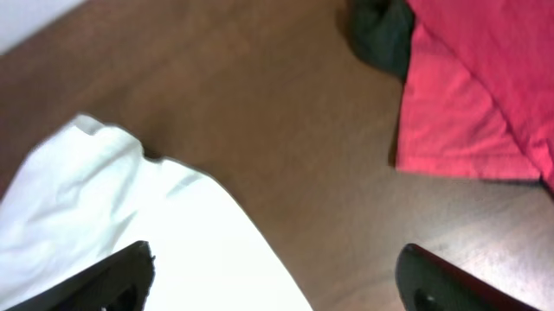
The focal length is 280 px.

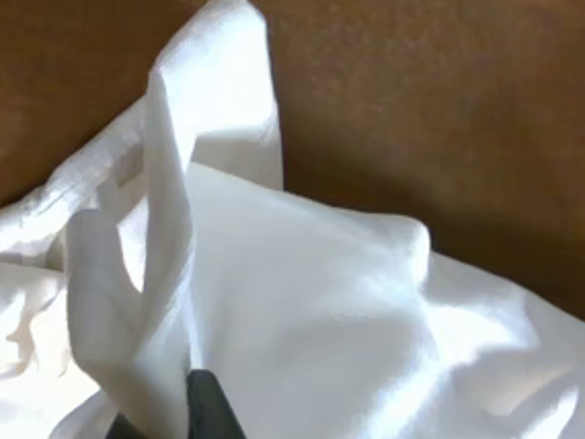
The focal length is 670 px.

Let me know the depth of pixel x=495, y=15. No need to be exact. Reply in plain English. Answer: Along the camera's viewing axis, pixel x=495, y=15 is 0.29m out.
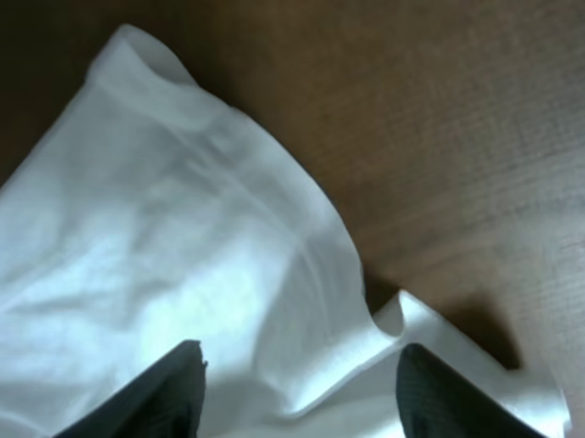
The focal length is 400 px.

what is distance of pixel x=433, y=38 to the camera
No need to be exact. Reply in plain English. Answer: From the viewpoint of this photo, pixel x=433, y=38 is 0.11m away.
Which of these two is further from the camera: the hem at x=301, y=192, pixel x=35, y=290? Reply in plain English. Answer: From the camera's viewpoint, the farther of the hem at x=301, y=192 and pixel x=35, y=290 is pixel x=35, y=290.
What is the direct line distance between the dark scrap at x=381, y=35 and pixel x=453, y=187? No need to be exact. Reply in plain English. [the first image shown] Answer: The Euclidean distance from the dark scrap at x=381, y=35 to pixel x=453, y=187 measures 0.16m.
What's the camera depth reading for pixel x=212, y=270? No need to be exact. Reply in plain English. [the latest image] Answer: The scene depth at pixel x=212, y=270 is 0.15m.
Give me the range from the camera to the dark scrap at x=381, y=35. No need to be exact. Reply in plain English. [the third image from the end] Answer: The dark scrap at x=381, y=35 appears at a camera distance of 0.27m.
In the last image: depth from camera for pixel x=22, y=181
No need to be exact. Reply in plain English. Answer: Pixel x=22, y=181 appears at a camera distance of 0.15m.
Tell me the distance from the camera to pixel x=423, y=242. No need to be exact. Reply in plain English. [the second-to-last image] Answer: The scene depth at pixel x=423, y=242 is 0.28m.
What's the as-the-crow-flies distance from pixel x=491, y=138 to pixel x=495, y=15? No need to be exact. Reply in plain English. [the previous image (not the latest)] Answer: Pixel x=491, y=138 and pixel x=495, y=15 are 0.05m apart.
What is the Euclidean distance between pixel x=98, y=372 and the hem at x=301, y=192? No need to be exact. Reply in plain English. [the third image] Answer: A straight line from pixel x=98, y=372 to the hem at x=301, y=192 would be 0.13m long.
